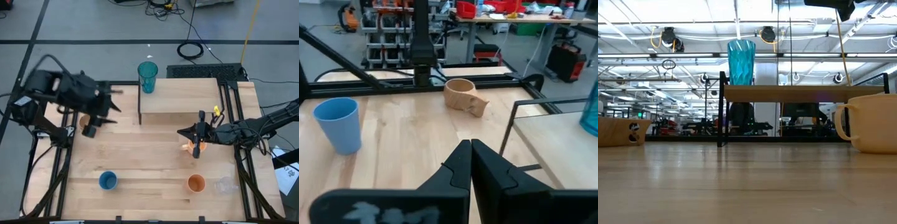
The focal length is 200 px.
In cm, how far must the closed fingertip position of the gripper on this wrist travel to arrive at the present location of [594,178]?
22.0

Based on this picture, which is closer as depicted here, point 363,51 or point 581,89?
point 581,89

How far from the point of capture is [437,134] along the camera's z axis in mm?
510

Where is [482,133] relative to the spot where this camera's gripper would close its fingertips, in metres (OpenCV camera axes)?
(0.077, 0.035, 0.414)

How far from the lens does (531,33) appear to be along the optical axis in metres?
4.459

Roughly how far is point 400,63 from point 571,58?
2.189m

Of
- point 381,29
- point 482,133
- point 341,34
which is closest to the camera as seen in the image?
point 482,133

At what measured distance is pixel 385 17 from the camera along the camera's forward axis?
6.622 ft

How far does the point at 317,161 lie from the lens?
42.2 centimetres

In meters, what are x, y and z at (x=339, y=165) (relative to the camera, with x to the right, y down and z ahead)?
(-0.225, 0.111, 0.415)

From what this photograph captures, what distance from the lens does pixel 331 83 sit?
652 millimetres

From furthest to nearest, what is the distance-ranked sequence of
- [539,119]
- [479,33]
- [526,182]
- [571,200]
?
[479,33], [539,119], [526,182], [571,200]

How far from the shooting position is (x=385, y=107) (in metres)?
0.592

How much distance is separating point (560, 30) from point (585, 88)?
1.613 metres

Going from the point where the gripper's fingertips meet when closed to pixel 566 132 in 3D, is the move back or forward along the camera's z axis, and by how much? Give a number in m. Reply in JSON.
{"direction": "forward", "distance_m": 0.200}

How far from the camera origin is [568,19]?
7.850 feet

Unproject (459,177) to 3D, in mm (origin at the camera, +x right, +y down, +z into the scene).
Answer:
(4, 21, 64)

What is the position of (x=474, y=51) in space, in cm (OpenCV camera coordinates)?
(35.4, -81.0, 268.4)

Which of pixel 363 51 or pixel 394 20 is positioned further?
pixel 363 51

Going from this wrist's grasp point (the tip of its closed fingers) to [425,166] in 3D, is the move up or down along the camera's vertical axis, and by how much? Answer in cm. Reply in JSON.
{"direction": "down", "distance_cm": 9.7}

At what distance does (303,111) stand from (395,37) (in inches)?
69.28

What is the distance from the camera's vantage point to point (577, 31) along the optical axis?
3.486m

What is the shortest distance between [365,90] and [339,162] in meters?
0.277

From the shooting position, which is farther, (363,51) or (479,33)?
(479,33)

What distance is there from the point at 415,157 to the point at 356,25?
4.080 metres

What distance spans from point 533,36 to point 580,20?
2325 millimetres

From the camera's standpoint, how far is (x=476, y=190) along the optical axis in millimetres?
90
